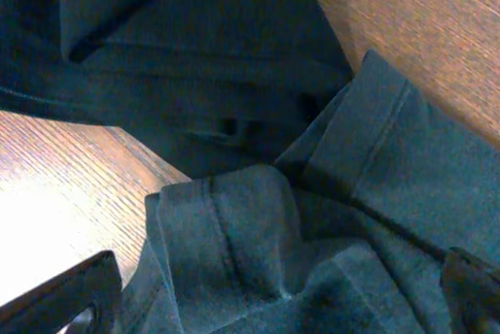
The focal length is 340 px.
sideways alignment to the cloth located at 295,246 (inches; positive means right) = 0.2
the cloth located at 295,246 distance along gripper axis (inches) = 1.0
